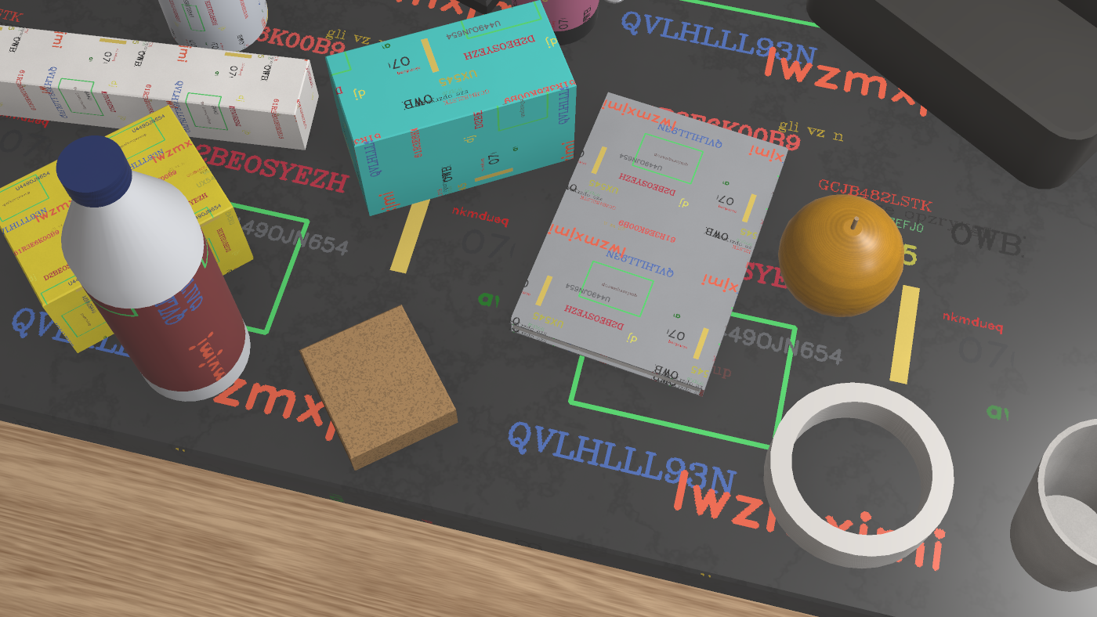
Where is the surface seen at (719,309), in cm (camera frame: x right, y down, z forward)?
(10.0, 0.1, 77.6)

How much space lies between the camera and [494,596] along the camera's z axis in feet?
5.472

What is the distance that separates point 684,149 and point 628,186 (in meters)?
0.044

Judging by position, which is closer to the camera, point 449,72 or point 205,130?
point 449,72

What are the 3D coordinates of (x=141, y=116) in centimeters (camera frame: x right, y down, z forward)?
(-25.1, -11.9, 82.4)

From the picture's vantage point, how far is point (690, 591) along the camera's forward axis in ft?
5.487

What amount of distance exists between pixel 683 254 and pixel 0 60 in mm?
433

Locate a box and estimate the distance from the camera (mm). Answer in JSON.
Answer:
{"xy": [378, 387], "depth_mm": 742}

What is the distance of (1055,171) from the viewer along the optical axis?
80.8cm

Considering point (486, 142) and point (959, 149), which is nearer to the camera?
point (486, 142)

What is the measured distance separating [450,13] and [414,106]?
0.496ft

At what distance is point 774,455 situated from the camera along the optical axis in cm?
72.3

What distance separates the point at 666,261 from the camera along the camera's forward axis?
0.790 meters

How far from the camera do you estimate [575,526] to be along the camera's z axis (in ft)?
2.392

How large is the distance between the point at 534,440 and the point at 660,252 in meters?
0.137

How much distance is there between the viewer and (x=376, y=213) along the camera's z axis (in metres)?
0.813

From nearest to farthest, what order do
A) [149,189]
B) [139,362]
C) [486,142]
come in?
[149,189] < [139,362] < [486,142]

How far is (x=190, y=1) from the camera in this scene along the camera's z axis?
0.809 meters
